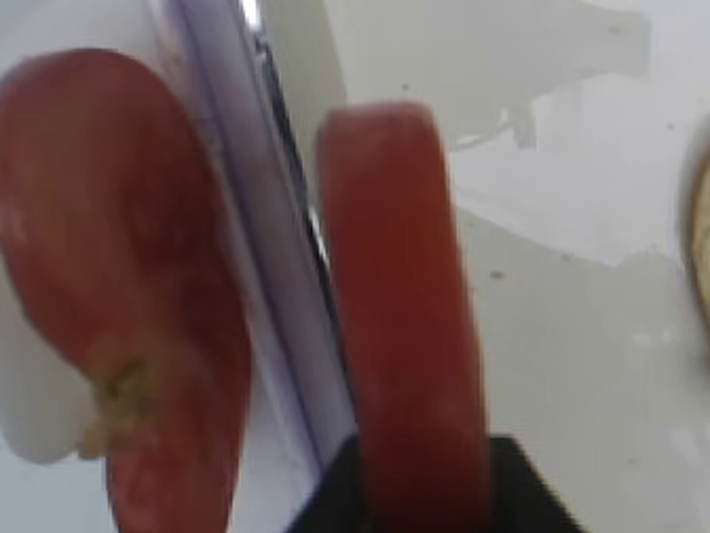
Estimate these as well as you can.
Q: Is the spot at pixel (569, 180) less than 0.3 metres from the camera?
A: yes
Q: The spot at pixel (465, 464): more than 0.05 metres from the lens or not?
A: yes
Q: In terms of distance from the camera, does the spot at pixel (13, 185) exceed the spot at pixel (508, 519)?
A: yes
Q: Straight-line distance, the spot at pixel (140, 453) to the spot at pixel (660, 301), in meters?
A: 0.111 metres
